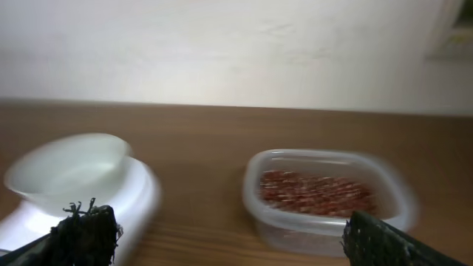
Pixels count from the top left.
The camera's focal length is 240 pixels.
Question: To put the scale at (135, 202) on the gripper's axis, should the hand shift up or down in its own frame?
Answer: down

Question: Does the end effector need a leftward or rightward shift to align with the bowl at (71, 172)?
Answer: left

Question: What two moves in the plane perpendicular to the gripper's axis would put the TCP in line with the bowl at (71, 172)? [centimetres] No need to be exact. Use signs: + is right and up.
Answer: (-23, -11)

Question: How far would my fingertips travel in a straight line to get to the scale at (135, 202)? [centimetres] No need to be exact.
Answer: 24

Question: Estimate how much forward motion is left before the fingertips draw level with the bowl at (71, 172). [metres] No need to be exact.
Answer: 0.20

